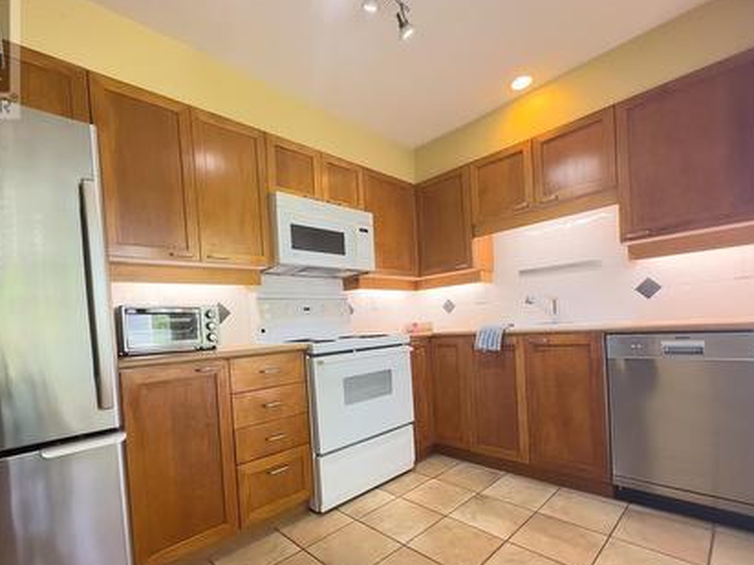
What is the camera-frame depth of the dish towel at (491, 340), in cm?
248.8
